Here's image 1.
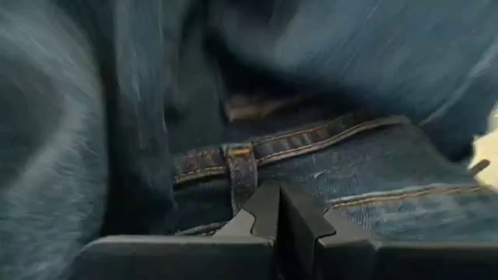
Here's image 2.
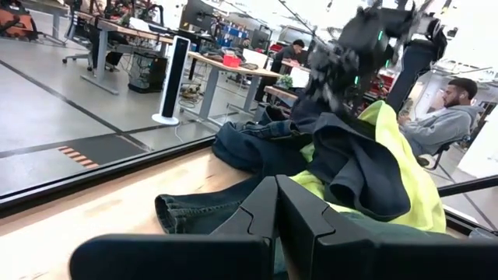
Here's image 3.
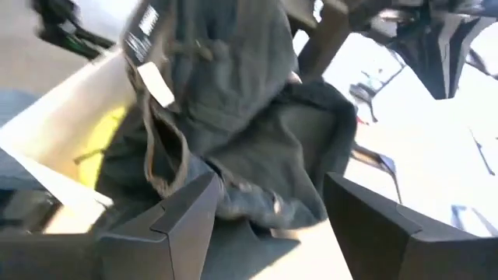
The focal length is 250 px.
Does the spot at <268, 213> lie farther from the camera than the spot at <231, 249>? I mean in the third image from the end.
yes

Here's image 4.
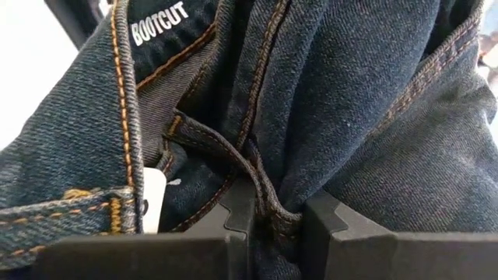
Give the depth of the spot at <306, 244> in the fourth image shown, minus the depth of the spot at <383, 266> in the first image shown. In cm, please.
4.1 cm

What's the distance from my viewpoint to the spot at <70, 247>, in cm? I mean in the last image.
about 3.3 cm

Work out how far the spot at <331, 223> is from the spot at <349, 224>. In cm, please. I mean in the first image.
about 0.4 cm

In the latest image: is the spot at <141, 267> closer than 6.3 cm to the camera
yes

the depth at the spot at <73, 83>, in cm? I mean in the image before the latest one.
about 32.8 cm

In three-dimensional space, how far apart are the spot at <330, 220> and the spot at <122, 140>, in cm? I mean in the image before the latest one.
about 31.1 cm

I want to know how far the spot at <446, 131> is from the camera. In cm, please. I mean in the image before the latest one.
about 280.2 cm

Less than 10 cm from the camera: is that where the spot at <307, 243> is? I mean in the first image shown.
yes

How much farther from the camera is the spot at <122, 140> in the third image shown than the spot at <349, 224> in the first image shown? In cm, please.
27.0 cm

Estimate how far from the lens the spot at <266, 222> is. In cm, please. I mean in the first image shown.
about 6.4 cm

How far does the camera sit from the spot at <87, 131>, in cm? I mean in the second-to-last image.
about 38.5 cm

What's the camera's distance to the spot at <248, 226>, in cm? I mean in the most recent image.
about 6.2 cm

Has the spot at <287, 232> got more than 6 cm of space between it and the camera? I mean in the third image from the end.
yes

